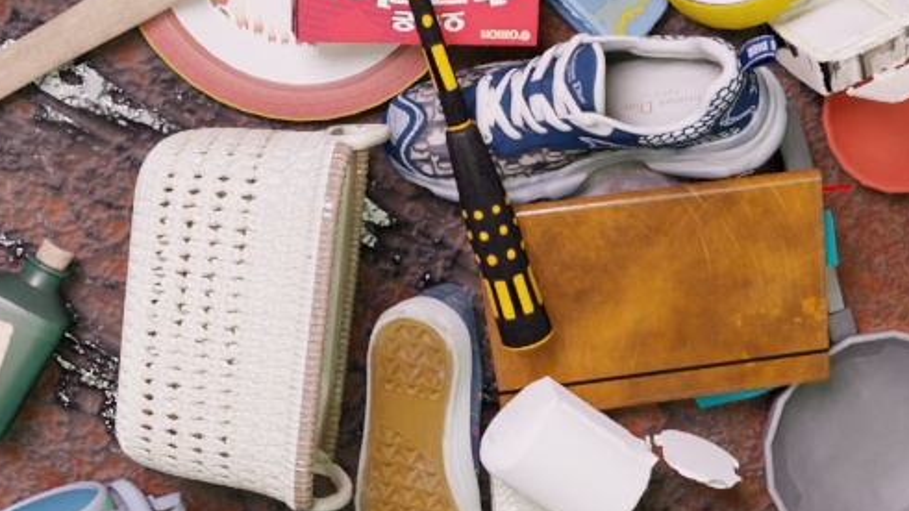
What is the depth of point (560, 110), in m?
1.038
